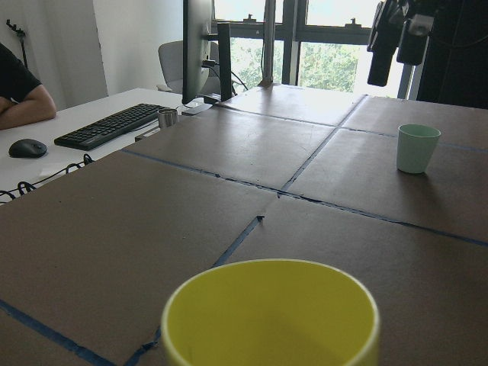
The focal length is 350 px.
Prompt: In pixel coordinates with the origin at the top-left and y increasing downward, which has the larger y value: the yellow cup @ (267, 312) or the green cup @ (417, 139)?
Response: The yellow cup

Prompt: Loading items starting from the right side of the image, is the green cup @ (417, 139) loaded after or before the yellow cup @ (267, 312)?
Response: Before

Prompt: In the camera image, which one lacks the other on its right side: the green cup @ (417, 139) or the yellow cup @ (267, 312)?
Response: The green cup

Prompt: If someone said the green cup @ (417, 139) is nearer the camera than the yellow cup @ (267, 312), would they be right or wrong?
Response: Wrong

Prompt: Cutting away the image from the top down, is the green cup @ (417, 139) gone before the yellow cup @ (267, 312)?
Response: Yes

